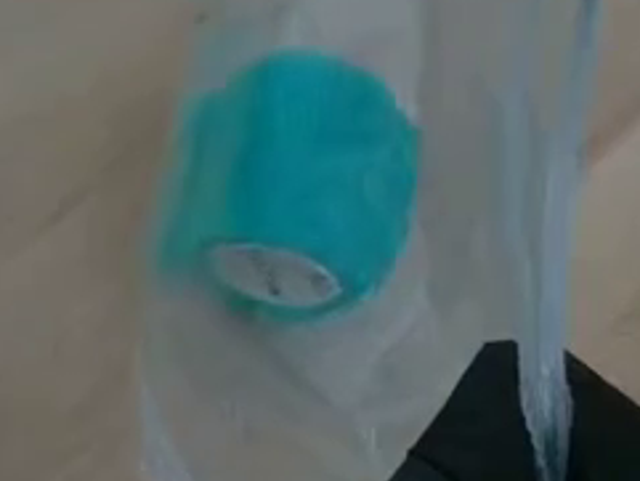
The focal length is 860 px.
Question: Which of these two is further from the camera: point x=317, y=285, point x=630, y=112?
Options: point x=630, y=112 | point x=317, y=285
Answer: point x=630, y=112

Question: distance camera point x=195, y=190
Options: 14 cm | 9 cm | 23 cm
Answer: 23 cm

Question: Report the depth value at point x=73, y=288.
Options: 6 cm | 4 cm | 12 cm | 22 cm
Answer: 22 cm

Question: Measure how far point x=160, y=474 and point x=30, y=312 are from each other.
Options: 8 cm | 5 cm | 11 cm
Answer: 5 cm

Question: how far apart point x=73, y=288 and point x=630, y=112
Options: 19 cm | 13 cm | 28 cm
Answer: 19 cm

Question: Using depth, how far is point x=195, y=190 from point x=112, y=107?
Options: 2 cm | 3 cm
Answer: 3 cm

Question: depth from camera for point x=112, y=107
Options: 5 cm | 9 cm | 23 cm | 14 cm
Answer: 23 cm

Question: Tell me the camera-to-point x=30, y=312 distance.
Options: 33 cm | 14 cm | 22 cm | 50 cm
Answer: 22 cm

